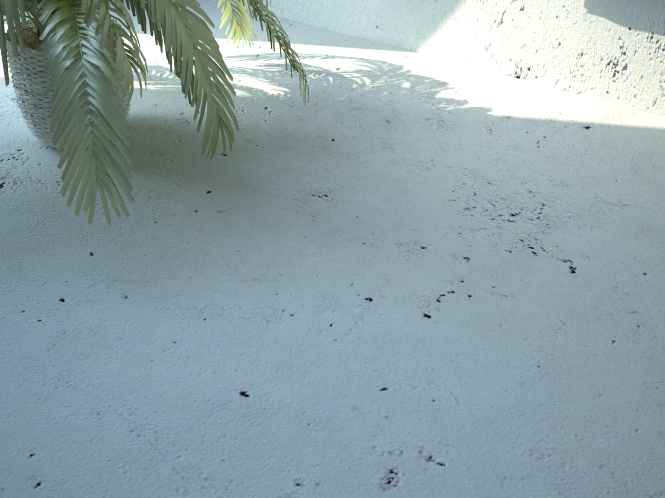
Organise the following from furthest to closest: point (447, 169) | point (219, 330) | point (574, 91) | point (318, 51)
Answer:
point (318, 51), point (574, 91), point (447, 169), point (219, 330)

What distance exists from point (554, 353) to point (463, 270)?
0.29m

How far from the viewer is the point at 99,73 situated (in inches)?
64.0

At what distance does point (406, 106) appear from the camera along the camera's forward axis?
2.40m

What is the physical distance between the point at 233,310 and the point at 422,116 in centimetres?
94

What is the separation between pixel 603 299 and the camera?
1.68 m

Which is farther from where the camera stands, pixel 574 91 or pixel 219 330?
pixel 574 91

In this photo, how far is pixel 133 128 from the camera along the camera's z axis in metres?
2.28

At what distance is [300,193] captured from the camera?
2007 millimetres

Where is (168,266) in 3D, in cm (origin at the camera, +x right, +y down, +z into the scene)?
(-33, 4, 177)

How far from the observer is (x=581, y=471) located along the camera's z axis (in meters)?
1.32

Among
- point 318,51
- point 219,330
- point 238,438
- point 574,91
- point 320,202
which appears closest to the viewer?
point 238,438

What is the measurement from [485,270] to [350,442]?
0.54m

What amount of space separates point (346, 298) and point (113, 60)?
0.63 meters

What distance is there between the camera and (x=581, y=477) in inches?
51.7

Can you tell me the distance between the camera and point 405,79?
256 centimetres

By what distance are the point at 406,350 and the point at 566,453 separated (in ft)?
1.10

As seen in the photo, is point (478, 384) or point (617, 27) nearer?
point (478, 384)

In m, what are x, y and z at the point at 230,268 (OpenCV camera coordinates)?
(-0.20, 0.04, 1.76)

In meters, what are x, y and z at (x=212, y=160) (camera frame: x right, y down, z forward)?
(-0.29, -0.22, 2.14)

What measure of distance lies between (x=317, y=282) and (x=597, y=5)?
1.20 metres

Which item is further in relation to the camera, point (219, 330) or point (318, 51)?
point (318, 51)

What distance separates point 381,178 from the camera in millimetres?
2064
